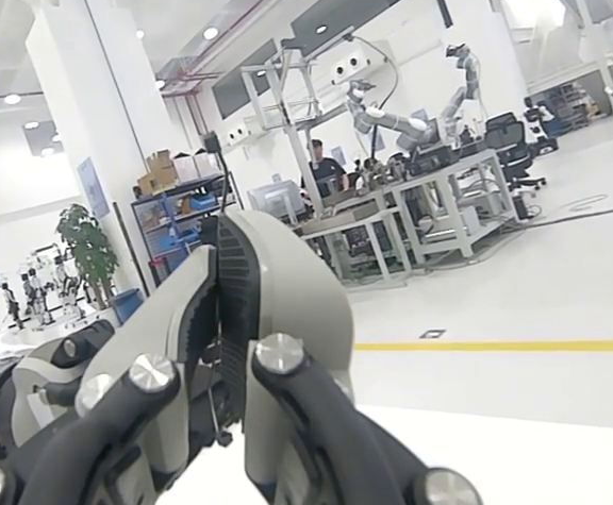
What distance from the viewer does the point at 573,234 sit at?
13.160 feet

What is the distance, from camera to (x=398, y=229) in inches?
180.96

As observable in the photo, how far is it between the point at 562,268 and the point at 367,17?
529.9cm

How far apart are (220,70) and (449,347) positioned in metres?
6.383

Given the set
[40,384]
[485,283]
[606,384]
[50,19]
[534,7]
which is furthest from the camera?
[534,7]

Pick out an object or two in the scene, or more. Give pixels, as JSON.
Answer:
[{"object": "zip tie", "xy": [224, 194]}]

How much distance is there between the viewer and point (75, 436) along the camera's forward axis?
73 millimetres

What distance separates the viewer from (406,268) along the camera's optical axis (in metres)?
4.371

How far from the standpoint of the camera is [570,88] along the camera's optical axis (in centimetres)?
706.6

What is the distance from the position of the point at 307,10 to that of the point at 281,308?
27.136ft

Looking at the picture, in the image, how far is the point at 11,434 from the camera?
21.8cm

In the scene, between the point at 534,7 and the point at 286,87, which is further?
the point at 534,7

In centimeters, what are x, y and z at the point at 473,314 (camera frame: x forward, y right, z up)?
(307.8, 94.1, -36.2)

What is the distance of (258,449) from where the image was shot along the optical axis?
9.2 cm

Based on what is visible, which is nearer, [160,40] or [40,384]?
[40,384]

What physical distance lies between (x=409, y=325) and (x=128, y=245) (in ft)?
10.026

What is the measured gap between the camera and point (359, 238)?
15.923 ft

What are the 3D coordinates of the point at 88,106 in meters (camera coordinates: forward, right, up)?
(4.588, -2.306, 1.536)
